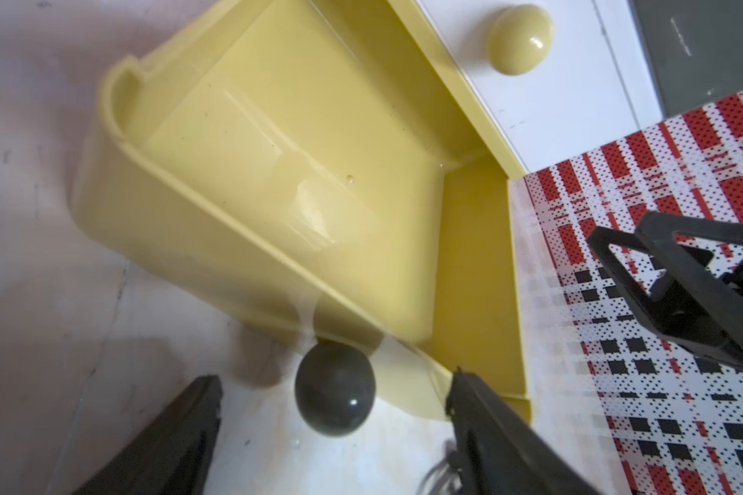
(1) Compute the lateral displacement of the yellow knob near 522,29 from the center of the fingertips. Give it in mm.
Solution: Should be 85 millimetres right.
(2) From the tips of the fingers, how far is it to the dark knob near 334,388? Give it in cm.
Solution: 0.5 centimetres away.
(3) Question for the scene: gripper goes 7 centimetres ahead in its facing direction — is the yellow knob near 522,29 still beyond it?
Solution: Yep
